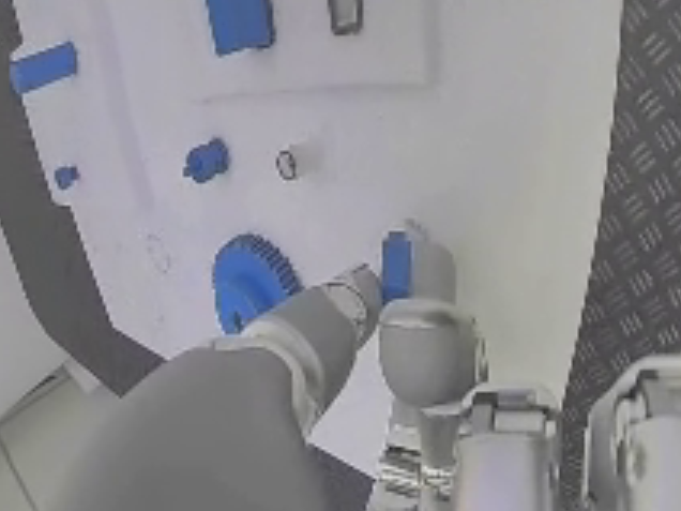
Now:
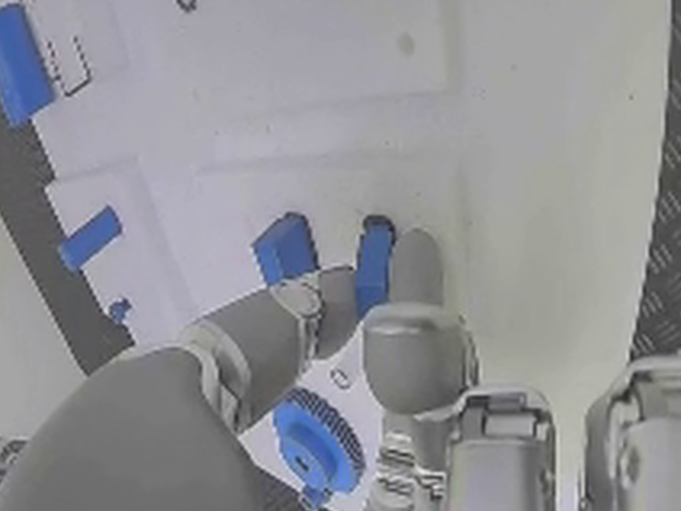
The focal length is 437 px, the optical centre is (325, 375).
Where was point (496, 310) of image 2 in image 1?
[464, 37]
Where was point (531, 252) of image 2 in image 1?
out of view
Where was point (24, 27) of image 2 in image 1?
out of view
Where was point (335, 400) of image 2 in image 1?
[279, 232]
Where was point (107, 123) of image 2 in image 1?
out of view
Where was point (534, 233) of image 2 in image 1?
out of view
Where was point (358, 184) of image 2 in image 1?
out of view
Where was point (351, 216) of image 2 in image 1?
out of view
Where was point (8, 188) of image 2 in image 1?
out of view
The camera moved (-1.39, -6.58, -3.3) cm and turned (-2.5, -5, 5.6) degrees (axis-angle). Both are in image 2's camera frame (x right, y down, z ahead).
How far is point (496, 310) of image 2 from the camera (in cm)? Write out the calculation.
Same point in image 1: (464, 37)
Lens distortion: too large to triangulate
Estimated depth: about 12.9 cm
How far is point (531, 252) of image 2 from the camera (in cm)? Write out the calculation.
Same point in image 1: out of view, so can't triangulate
Estimated depth: about 11.1 cm
